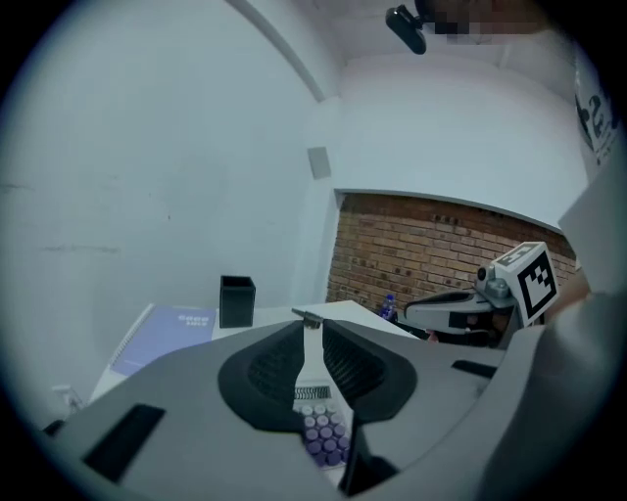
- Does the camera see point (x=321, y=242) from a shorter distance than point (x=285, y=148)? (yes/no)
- no
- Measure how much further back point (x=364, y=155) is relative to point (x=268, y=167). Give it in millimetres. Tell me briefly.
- Estimated 271 millimetres.
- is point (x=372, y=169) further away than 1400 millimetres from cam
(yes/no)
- no
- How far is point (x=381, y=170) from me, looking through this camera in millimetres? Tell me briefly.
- About 977 millimetres.
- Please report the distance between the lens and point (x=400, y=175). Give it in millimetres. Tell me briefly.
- The camera is 919 millimetres from point (x=400, y=175).
